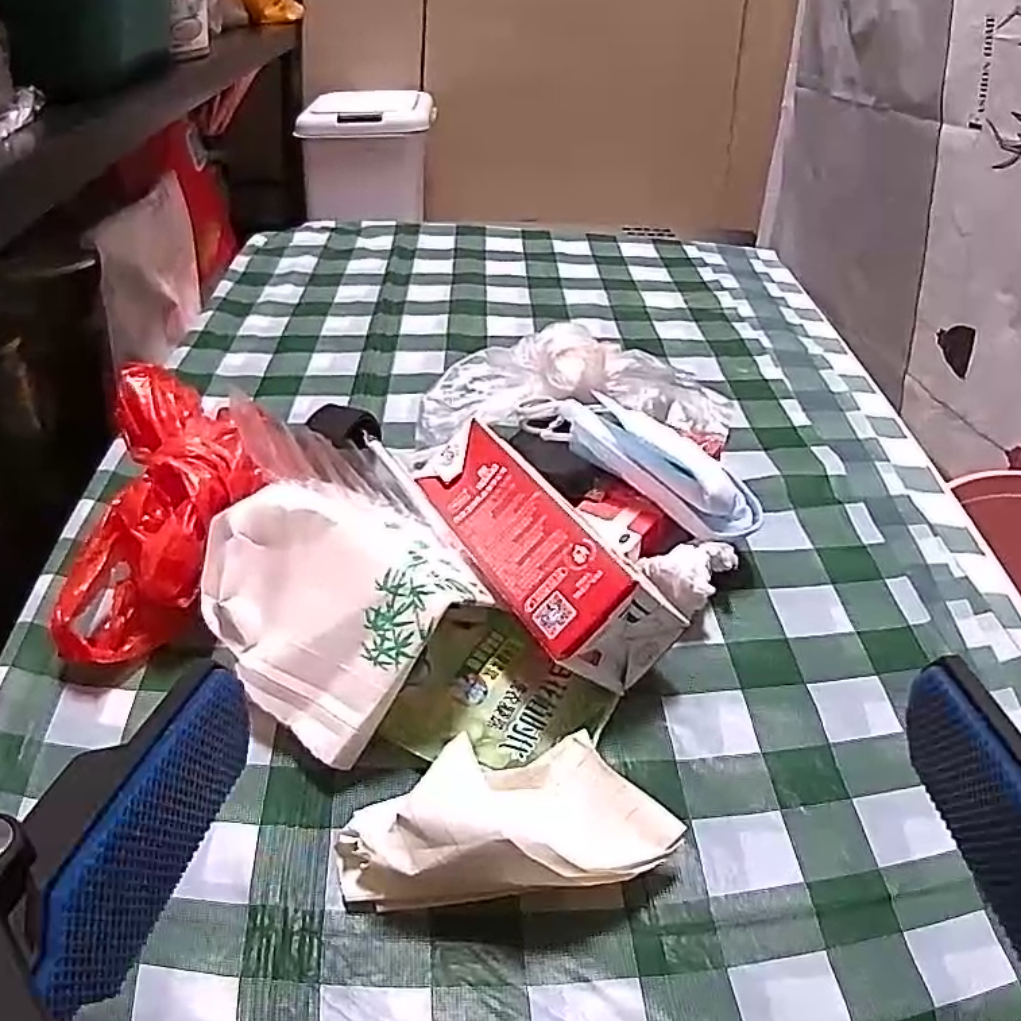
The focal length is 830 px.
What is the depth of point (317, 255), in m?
0.678
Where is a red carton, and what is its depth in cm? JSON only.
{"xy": [541, 550], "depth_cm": 29.5}
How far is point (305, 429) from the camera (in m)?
0.370
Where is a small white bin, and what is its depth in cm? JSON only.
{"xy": [366, 153], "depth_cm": 111.1}
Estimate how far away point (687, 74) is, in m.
1.353
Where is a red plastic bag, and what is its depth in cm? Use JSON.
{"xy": [150, 550], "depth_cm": 28.6}
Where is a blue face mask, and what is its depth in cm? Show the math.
Position in the image: (676, 476)
Edges: (566, 400), (753, 531)
Size in pixels = √((753 − 566)² + (531 − 400)²) = 228 px
True size ≈ 10.6 cm
Depth = focal length × true size ÷ size in pixels = 830 × 10.6 ÷ 228 = 38.6 cm
